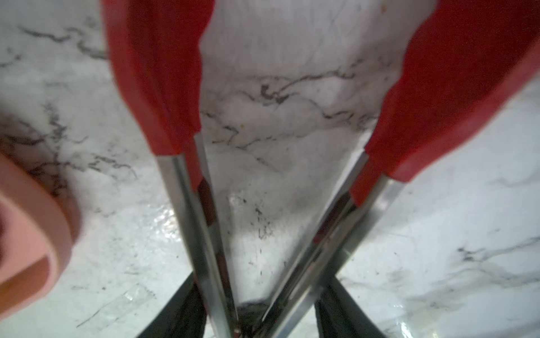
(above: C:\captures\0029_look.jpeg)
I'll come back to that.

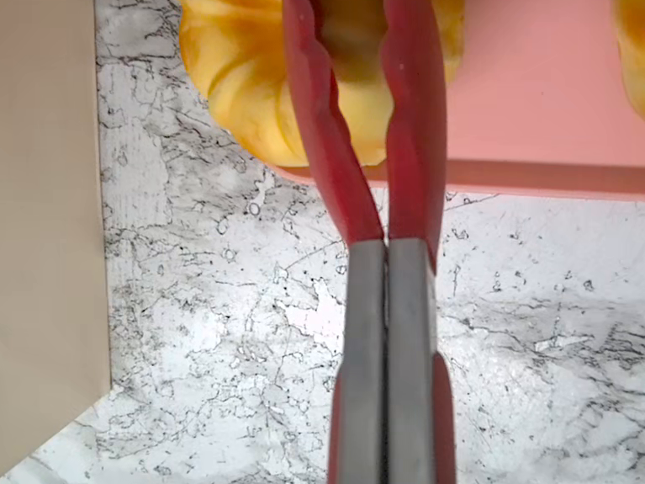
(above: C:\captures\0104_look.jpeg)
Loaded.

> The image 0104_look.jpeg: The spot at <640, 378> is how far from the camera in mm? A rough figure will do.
226 millimetres
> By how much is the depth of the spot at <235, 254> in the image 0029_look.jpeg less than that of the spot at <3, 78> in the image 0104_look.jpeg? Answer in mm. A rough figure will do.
138 millimetres
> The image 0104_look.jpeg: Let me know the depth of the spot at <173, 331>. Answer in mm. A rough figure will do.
306 millimetres
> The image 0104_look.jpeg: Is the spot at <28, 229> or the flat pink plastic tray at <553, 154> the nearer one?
the flat pink plastic tray at <553, 154>
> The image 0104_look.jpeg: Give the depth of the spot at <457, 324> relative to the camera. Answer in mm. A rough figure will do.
250 millimetres
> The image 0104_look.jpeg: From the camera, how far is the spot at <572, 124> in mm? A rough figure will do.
212 millimetres
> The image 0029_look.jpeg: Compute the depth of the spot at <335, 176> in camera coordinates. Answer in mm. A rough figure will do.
77 millimetres
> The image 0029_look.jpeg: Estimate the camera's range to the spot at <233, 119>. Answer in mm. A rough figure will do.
65 millimetres
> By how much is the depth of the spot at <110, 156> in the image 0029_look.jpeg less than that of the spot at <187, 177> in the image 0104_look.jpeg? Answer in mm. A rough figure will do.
211 millimetres
